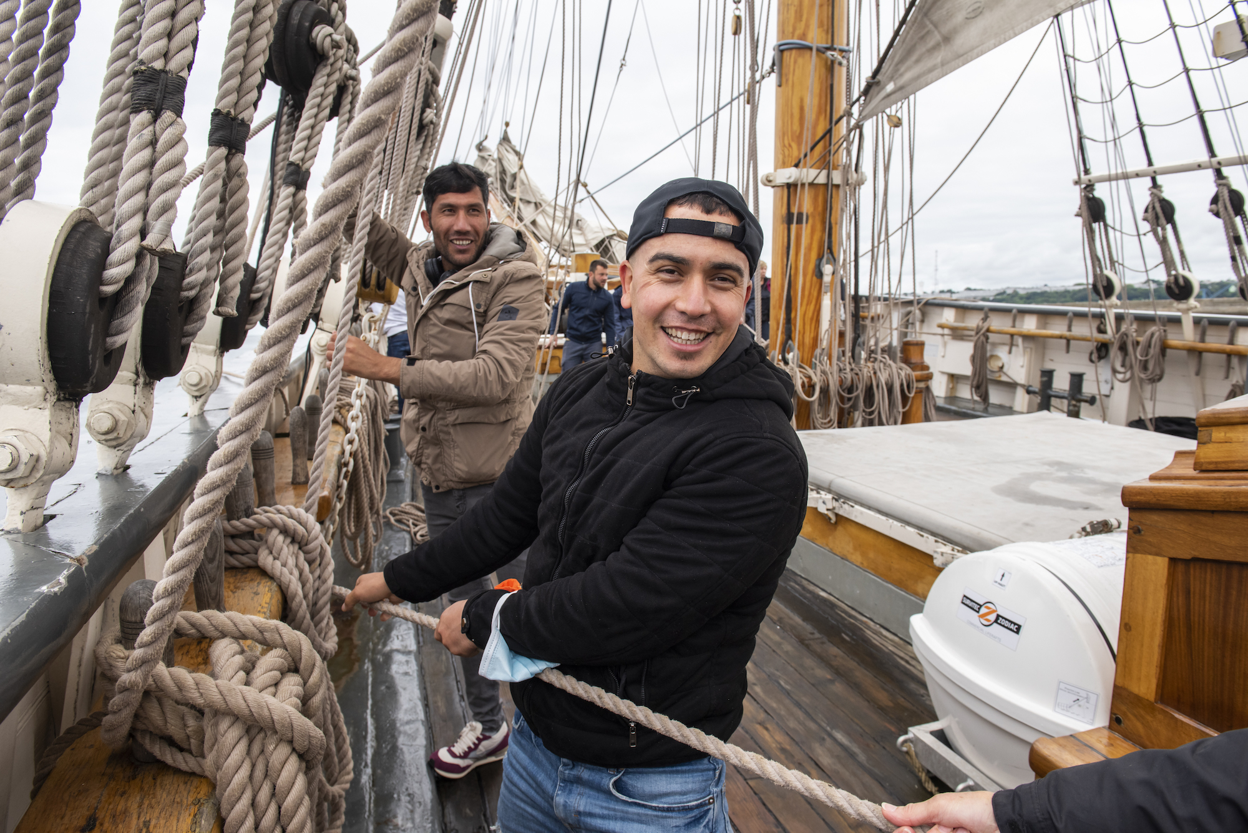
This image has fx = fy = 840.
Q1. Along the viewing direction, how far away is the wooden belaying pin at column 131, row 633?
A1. 92.0 cm

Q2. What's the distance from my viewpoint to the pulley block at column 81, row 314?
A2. 95.2 cm

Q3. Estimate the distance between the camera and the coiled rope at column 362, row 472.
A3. 195.7 cm

